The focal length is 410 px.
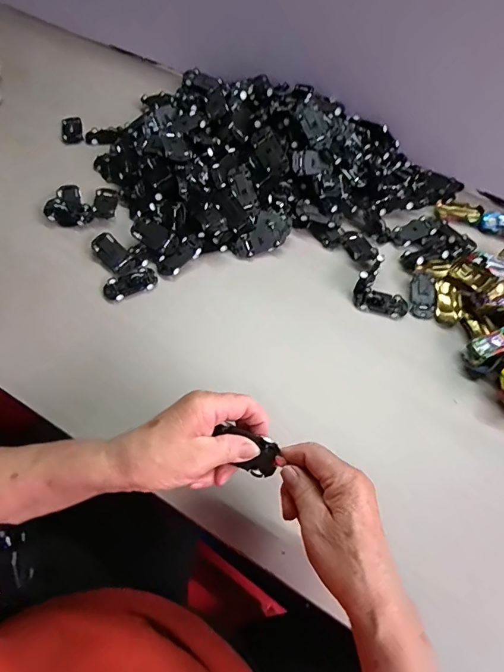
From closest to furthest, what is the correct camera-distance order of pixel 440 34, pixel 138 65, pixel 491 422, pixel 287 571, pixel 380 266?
pixel 287 571
pixel 491 422
pixel 380 266
pixel 138 65
pixel 440 34

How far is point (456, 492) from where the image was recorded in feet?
1.438

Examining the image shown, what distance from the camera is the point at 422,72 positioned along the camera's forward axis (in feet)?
3.103

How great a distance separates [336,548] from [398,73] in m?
1.080

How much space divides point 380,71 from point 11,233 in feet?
2.975

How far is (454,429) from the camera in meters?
0.435

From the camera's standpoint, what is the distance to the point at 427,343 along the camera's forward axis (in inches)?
19.19

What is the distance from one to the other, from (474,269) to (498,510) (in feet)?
0.922

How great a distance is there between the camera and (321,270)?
0.531m

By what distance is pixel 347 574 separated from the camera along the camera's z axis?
26.0cm

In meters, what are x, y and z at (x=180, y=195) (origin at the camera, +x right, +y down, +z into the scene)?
(-0.091, -0.177, 0.519)

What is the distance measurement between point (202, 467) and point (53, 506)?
0.126 m

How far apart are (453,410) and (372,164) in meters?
0.340

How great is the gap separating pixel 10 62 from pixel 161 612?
2.956ft

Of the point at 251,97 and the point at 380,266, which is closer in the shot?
the point at 380,266

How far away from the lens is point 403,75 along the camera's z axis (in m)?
0.971

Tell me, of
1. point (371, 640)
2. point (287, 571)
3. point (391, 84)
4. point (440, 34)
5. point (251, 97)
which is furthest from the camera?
point (391, 84)

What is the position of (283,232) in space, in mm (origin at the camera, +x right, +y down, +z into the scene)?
(41, -135, 536)

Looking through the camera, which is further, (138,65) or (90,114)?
(138,65)

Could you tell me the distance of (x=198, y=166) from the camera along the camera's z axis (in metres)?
0.531

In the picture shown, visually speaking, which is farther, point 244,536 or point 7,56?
point 7,56

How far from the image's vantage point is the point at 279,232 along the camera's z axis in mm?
532

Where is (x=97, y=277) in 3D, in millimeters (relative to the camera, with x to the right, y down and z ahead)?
(-195, -74, 517)
